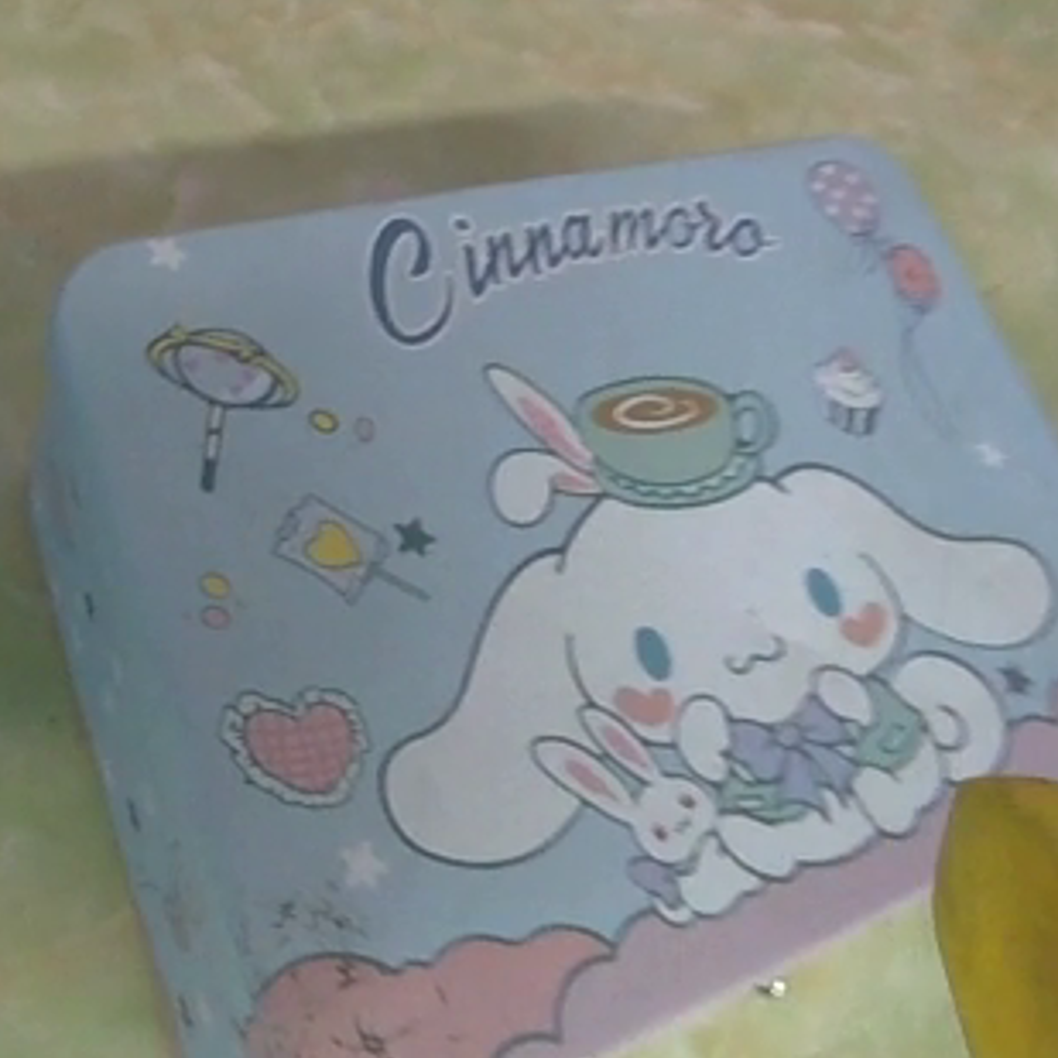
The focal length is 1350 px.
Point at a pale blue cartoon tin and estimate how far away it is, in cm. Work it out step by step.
Pixel: (563, 563)
Endpoints: (366, 211), (742, 980)
Span in pixels = sqrt((742 - 366)^2 + (980 - 211)^2) = 856 px
Real span: about 12.6 cm
Distance from the camera = focal length * real span / span in pixels = 1350 * 12.6 / 856 = 19.9 cm
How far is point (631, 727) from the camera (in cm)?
19.5
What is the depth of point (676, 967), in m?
0.180
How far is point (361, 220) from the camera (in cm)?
22.0
